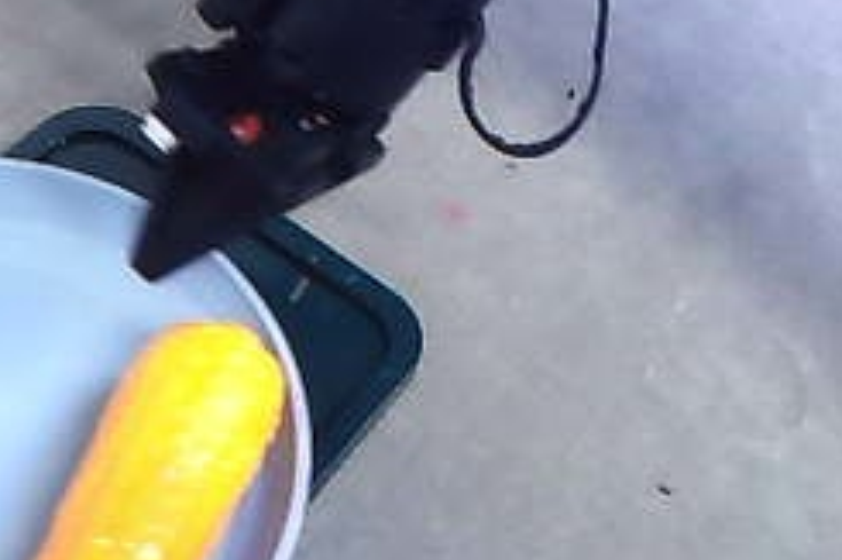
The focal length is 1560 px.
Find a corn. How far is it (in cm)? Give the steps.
Pixel: (190, 417)
Opposite edges: (74, 480), (207, 552)
Size in pixels = sqrt((207 - 74)^2 + (552 - 480)^2) = 151 px
True size: about 4.6 cm
Distance from the camera = focal length * true size / size in pixels = 1560 * 4.6 / 151 = 47.5 cm
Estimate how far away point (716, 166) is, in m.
0.661
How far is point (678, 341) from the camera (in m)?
0.598
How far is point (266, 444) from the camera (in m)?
0.498
